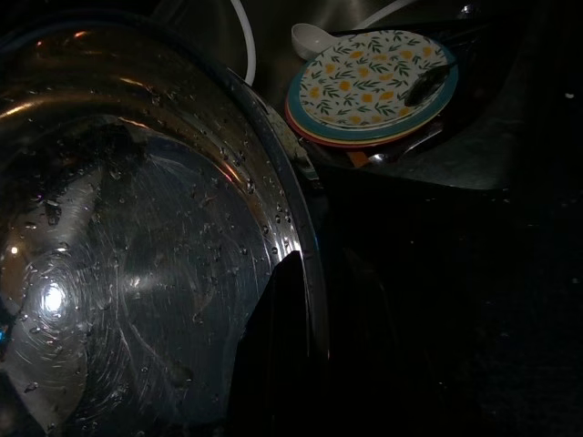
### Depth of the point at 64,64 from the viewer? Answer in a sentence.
In this image, the depth of the point at 64,64 is roughly 0.136 metres.

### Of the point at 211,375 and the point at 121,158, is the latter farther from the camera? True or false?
true

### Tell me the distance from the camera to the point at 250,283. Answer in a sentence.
The camera is separated from the point at 250,283 by 0.123 metres.

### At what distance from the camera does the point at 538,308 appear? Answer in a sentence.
The point at 538,308 is at a depth of 0.143 metres.

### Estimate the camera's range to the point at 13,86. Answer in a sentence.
The range from the camera to the point at 13,86 is 0.146 metres.

